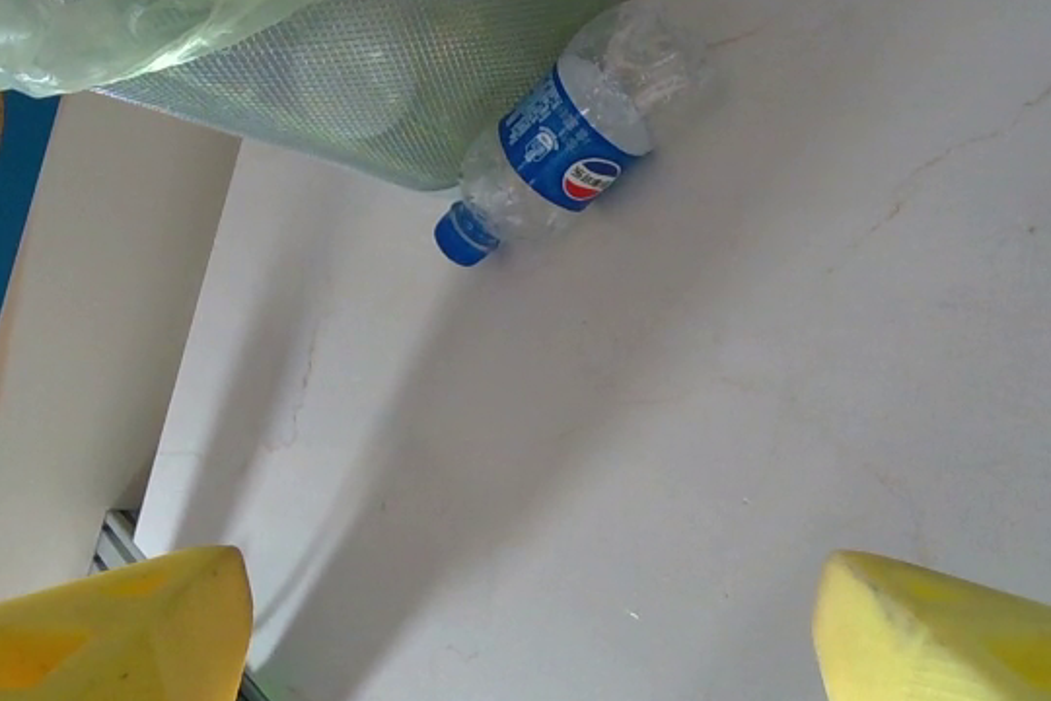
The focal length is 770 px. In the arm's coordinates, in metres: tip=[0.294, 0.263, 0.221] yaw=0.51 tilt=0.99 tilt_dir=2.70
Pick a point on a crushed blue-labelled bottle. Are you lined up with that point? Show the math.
Crushed blue-labelled bottle: pixel (567, 143)
Where the gripper would land, going straight down: (957, 558)
Gap right in the picture ≈ -0.116 m
Gap up in the picture ≈ 0.166 m
Picture right, in the arm's axes = (cos(yaw), sin(yaw)) = (cos(0.51), sin(0.51)) = (0.873, 0.488)
Picture up, in the arm's axes = (-sin(yaw), cos(yaw)) = (-0.488, 0.873)
Move = gap right * picture right + gap up * picture up = -0.116 * (0.873, 0.488) + 0.166 * (-0.488, 0.873) = (-0.182, 0.088) m
New position = tip + move = (0.294, 0.263) + (-0.182, 0.088) = (0.112, 0.351) m
Distance to move = sqrt((-0.182)^2 + 0.088^2) = 0.202 m
Lined up (within 0.02 m)? 0.202 >= 0.02, so no
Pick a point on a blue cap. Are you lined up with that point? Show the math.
Blue cap: pixel (462, 236)
Where the gripper would land, going straight down: (957, 558)
Gap right in the picture ≈ -0.196 m
Gap up in the picture ≈ 0.150 m
Picture right, in the arm's axes = (cos(yaw), sin(yaw)) = (cos(0.51), sin(0.51)) = (0.873, 0.488)
Picture up, in the arm's axes = (-sin(yaw), cos(yaw)) = (-0.488, 0.873)
Move = gap right * picture right + gap up * picture up = -0.196 * (0.873, 0.488) + 0.150 * (-0.488, 0.873) = (-0.244, 0.035) m
New position = tip + move = (0.294, 0.263) + (-0.244, 0.035) = (0.050, 0.298) m
Distance to move = sqrt((-0.244)^2 + 0.035^2) = 0.246 m
Lined up (within 0.02 m)? 0.246 >= 0.02, so no
